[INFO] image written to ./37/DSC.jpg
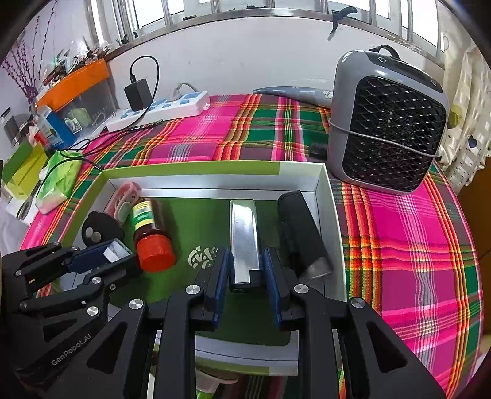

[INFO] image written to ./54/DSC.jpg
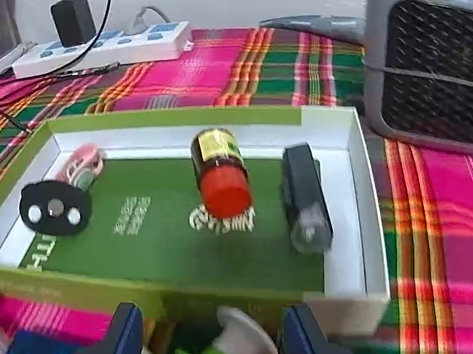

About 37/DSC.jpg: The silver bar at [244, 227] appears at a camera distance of 13.9 centimeters.
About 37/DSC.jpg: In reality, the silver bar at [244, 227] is 1.9 centimeters wide.
